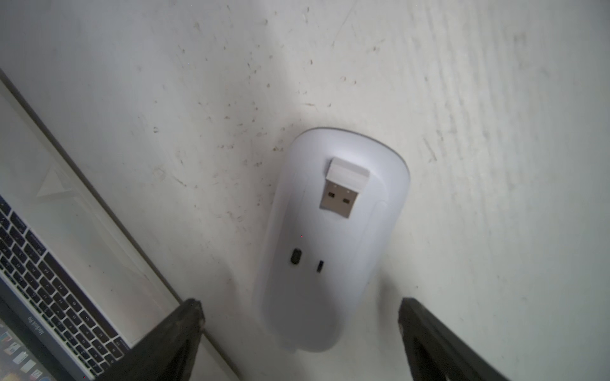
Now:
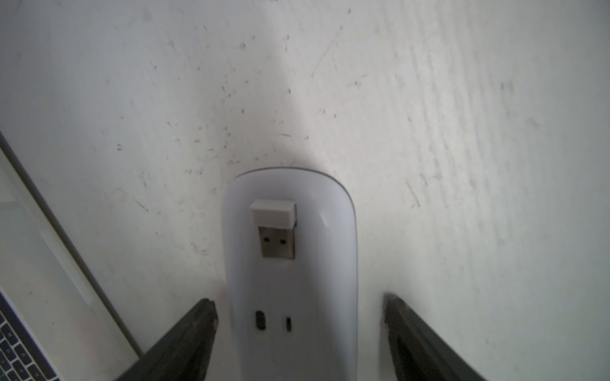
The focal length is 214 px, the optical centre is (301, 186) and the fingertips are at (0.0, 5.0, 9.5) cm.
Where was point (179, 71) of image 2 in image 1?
[206, 53]
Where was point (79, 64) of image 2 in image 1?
[113, 55]
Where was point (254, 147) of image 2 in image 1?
[280, 118]
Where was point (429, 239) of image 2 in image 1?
[445, 189]
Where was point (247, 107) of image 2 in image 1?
[273, 81]
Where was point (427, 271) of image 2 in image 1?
[443, 219]
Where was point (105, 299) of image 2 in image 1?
[154, 268]
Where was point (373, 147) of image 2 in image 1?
[392, 109]
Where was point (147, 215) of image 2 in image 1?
[186, 189]
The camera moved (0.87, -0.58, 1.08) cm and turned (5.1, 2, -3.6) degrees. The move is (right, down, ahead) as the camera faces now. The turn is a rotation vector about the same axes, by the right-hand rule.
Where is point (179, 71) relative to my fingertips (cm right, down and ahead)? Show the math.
Same point in image 1: (206, 53)
Lens distortion: small
Without the rotation = (206, 53) rotated by (-5.1, -2, 3.6) degrees = (210, 71)
Parallax in x = 210 - 179 = 31 px
Pixels from centre = 210 - 301 = -91 px
Depth = (focal length * move right - pixels from centre * move ahead) / parallax = (214 * 0.87 - (-91) * 1.08) / 31 = (186.18 - (-98.28)) / 31 = 284.46 / 31 = 9.2 cm
Right of the camera ≈ -5.2 cm
Down from the camera ≈ -4.6 cm
Offset = (right, down, depth) - fingertips = (-5.2, -4.6, 9.2) - (0.0, 5.0, 9.5) = (-5.2, -9.6, -0.3) cm
Would the fingertips close on that exact spot? no
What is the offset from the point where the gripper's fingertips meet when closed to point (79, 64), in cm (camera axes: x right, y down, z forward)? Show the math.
Same point in image 1: (113, 55)
Lens distortion: small
Without the rotation = (113, 55) rotated by (-5.1, -2, 3.6) degrees = (118, 65)
Parallax in x = 118 - 79 = 39 px
Pixels from centre = 118 - 301 = -183 px
Depth = (focal length * move right - pixels from centre * move ahead) / parallax = (214 * 0.87 - (-183) * 1.08) / 39 = (186.18 - (-197.64)) / 39 = 383.82 / 39 = 9.8 cm
Right of the camera ≈ -10.1 cm
Down from the camera ≈ -5.3 cm
Offset = (right, down, depth) - fingertips = (-10.1, -5.3, 9.8) - (0.0, 5.0, 9.5) = (-10.1, -10.3, 0.3) cm
Would the fingertips close on that exact spot? no
